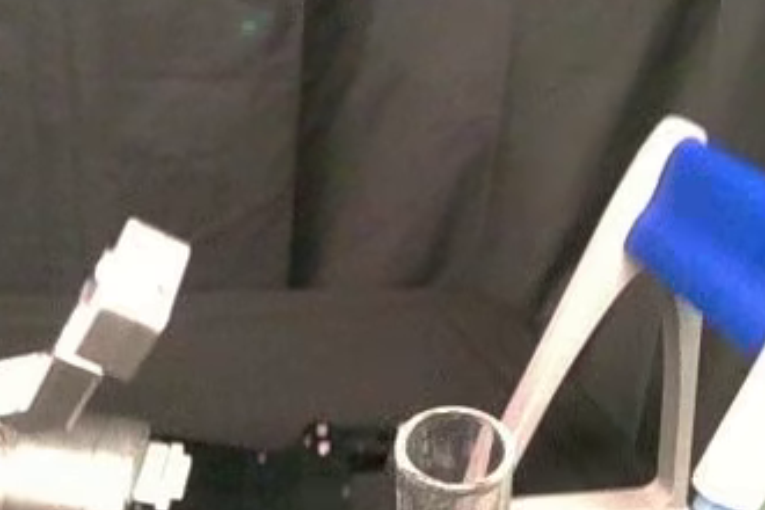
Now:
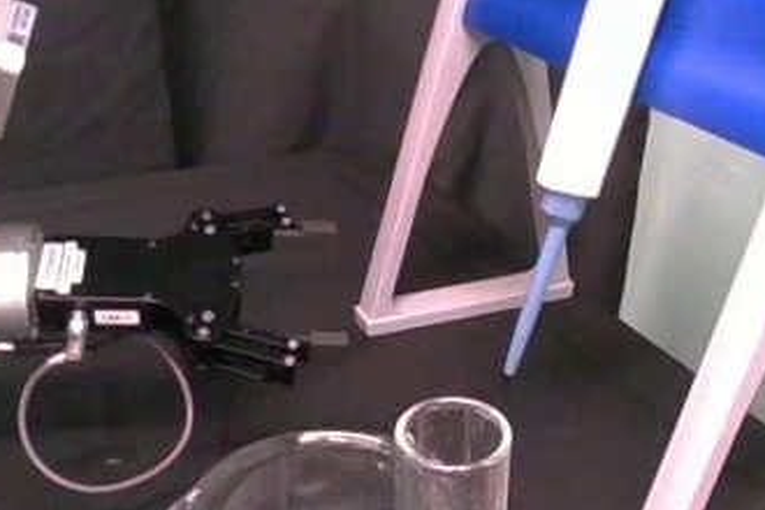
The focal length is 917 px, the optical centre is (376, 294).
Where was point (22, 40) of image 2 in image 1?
[168, 288]
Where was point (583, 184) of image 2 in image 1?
[745, 497]
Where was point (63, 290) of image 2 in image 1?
[162, 507]
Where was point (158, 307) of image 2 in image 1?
out of view
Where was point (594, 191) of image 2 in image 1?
[756, 505]
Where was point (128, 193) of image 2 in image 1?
[236, 311]
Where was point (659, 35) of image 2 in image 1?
out of view
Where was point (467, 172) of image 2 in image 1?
hidden
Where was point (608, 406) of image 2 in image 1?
out of view
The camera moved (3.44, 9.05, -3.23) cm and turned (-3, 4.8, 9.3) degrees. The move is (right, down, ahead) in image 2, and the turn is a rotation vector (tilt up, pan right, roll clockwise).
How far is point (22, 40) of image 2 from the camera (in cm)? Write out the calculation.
In image 1: (168, 288)
Lens distortion: small
With the camera's turn undone = (168, 288) rotated by (3, -4.8, -9.3) degrees = (83, 280)
Disparity in y = 280 − 40 = 240 px
Pixels from centre = 280 − 294 = -14 px
Depth = (focal length × move down − pixels from centre × move ahead) ÷ disparity = (917 × 9.05 − (-14) × (-3.23)) ÷ 240 = (8298.85 − 45.22) ÷ 240 = 8253.63 ÷ 240 = 34.4 cm
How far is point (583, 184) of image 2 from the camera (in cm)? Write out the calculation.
In image 1: (745, 497)
Lens distortion: small
With the camera's turn undone = (745, 497) rotated by (3, -4.8, -9.3) degrees = (679, 388)
Disparity in y = 388 − 184 = 204 px
Pixels from centre = 388 − 294 = 94 px
Depth = (focal length × move down − pixels from centre × move ahead) ÷ disparity = (917 × 9.05 − 94 × (-3.23)) ÷ 204 = (8298.85 − (-303.62)) ÷ 204 = 8602.47 ÷ 204 = 42.2 cm
